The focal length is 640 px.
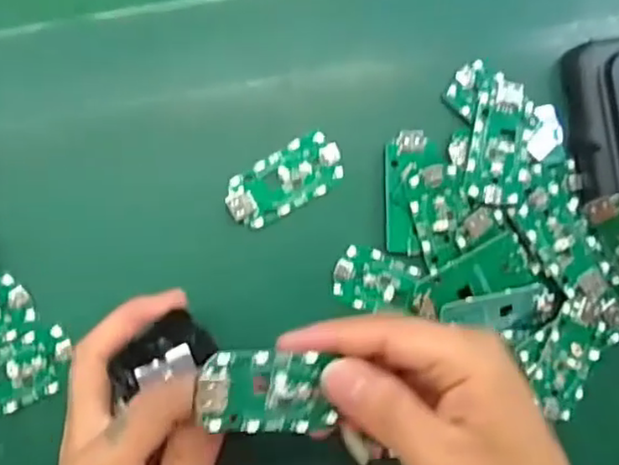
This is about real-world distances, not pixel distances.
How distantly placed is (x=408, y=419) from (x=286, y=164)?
151mm

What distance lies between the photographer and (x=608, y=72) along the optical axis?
340 mm

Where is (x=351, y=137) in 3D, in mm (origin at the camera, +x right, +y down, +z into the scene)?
(23, -52, 350)

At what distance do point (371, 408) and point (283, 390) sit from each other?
36 millimetres

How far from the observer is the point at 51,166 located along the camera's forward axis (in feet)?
1.13

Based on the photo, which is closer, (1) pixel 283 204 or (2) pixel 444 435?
(2) pixel 444 435

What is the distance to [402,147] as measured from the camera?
1.131 ft

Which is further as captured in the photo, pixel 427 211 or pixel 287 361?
pixel 427 211

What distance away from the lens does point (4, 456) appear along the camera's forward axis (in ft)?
1.05

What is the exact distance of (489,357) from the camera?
0.25m

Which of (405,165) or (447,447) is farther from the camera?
(405,165)

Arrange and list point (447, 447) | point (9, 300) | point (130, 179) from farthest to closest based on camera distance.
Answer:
point (130, 179) > point (9, 300) > point (447, 447)

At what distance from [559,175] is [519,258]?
58mm

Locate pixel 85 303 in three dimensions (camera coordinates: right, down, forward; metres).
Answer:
(-0.120, 0.038, 0.343)

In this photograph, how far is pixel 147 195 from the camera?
35.9 cm

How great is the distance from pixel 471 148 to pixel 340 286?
0.335 feet

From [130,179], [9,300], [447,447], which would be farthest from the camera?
[130,179]

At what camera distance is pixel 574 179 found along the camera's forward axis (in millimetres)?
359

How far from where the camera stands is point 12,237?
13.11 inches

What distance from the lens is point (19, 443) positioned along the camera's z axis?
0.32 m

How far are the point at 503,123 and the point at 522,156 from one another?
2.0 centimetres

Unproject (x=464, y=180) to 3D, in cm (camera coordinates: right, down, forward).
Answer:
(8.2, -2.8, 34.2)

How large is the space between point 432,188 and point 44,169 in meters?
0.21
